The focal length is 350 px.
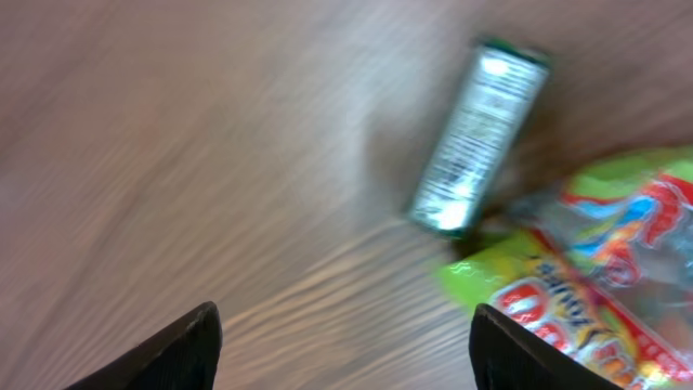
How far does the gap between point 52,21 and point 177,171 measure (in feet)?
0.399

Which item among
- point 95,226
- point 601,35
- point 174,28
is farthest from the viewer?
point 95,226

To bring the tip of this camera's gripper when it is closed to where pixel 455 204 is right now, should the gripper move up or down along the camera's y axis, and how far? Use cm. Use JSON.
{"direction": "up", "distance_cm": 3.0}

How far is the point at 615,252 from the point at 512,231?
0.043 m

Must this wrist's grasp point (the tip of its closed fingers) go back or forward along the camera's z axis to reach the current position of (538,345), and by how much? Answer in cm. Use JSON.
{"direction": "back", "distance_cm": 2.6}

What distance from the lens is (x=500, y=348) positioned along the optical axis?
7.7 cm

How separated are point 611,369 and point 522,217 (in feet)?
0.247

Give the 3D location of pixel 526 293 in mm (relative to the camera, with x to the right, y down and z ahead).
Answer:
(84, 46, 160)

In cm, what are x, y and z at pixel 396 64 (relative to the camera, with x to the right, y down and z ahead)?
(2.8, -6.7, 18.3)

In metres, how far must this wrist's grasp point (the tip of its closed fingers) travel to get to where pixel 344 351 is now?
0.170

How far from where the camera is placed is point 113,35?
215 millimetres

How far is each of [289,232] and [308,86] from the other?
0.302 feet

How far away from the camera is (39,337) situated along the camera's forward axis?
325 millimetres

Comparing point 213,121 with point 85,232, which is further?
point 85,232

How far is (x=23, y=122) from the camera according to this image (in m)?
0.253

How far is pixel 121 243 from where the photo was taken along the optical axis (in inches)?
10.44

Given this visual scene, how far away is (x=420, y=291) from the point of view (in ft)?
0.718

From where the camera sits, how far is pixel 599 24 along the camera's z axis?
0.157 metres

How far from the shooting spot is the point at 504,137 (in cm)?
15.6

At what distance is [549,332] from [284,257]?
155 mm

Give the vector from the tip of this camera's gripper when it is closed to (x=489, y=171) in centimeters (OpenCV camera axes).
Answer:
(6.9, -4.5, 7.0)

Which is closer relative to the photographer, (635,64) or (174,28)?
(635,64)

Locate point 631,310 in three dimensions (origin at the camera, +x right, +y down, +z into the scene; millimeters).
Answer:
(132, 53, 159)

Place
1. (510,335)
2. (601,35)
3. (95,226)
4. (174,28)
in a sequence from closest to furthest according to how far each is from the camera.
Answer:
(510,335), (601,35), (174,28), (95,226)

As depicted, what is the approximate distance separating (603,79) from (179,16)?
226 mm

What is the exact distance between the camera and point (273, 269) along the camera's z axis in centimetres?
24.0

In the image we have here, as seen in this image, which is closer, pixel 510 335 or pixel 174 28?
pixel 510 335
